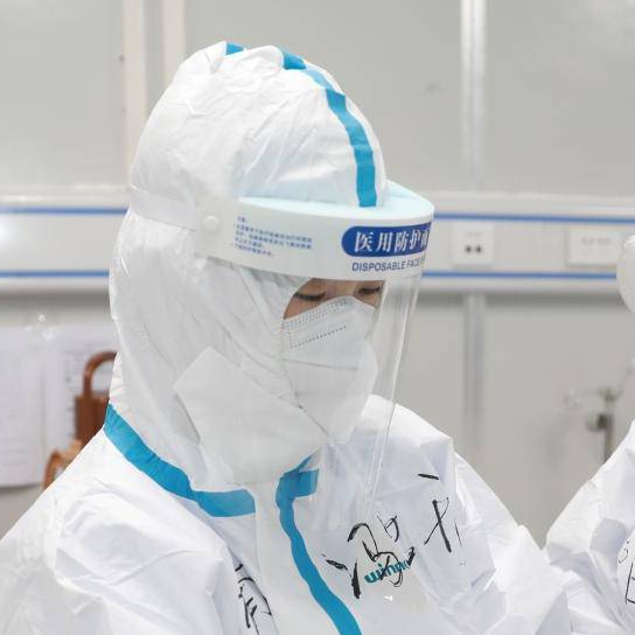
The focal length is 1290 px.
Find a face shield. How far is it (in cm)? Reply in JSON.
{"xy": [318, 315], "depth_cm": 90.6}
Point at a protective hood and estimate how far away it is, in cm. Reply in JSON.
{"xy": [215, 298], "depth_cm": 87.7}
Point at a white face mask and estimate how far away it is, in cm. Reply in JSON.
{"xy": [332, 362], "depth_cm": 91.4}
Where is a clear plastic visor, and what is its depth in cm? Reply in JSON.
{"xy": [350, 371], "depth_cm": 92.3}
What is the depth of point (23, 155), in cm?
146.9
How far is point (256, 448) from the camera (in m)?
0.90
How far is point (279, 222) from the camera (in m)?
0.85
